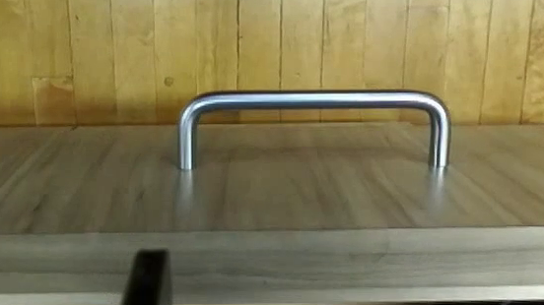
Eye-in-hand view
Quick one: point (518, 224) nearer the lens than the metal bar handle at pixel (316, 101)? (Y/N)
Y
